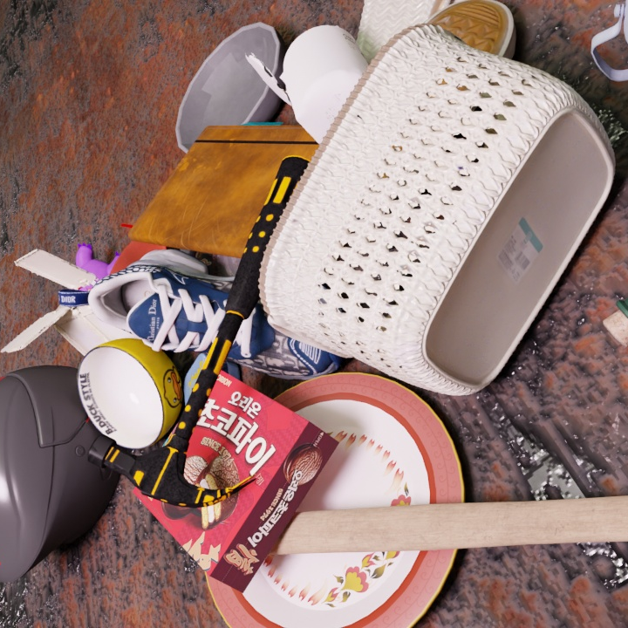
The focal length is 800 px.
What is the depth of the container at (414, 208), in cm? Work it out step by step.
Edge pixels: (520, 62), (363, 363)
Real size parallel to the image plane ≈ 23.8 cm
Apparent size = √((520 - 363)² + (363 - 62)²) = 339 px
Depth = focal length · real size / apparent size = 800 · 23.8 / 339 = 56.2 cm
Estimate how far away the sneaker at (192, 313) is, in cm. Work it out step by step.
Edge pixels: (97, 280), (343, 359)
Real size parallel to the image plane ≈ 23.3 cm
Apparent size = √((343 - 97)² + (359 - 280)²) = 258 px
Depth = focal length · real size / apparent size = 800 · 23.3 / 258 = 72.2 cm
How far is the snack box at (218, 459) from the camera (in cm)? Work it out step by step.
Edge pixels: (289, 408), (185, 552)
Real size parallel to the image plane ≈ 14.5 cm
Apparent size = √((289 - 185)² + (552 - 408)²) = 178 px
Depth = focal length · real size / apparent size = 800 · 14.5 / 178 = 65.2 cm
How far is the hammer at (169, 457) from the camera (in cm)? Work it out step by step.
Edge pixels: (308, 161), (120, 473)
Real size parallel to the image plane ≈ 29.4 cm
Apparent size = √((308 - 120)² + (473 - 161)²) = 364 px
Depth = focal length · real size / apparent size = 800 · 29.4 / 364 = 64.6 cm
